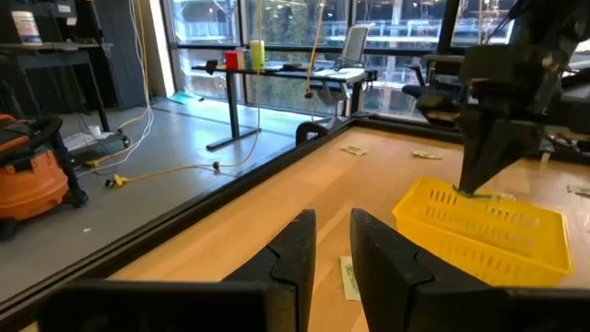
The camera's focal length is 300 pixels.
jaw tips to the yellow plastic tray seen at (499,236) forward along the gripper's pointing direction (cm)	21
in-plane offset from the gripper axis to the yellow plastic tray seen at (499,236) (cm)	right by 23, down by 14
